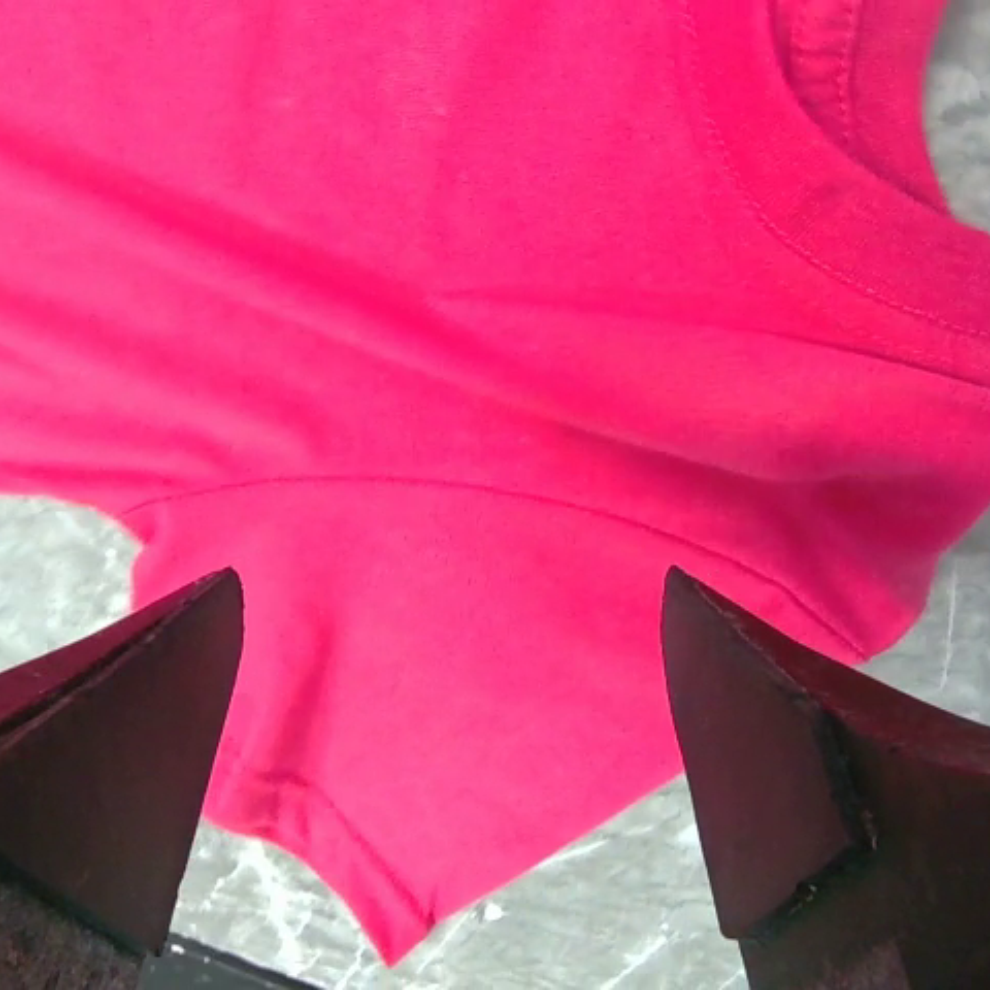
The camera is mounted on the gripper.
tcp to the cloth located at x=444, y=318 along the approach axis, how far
Approximately 3.1 in.
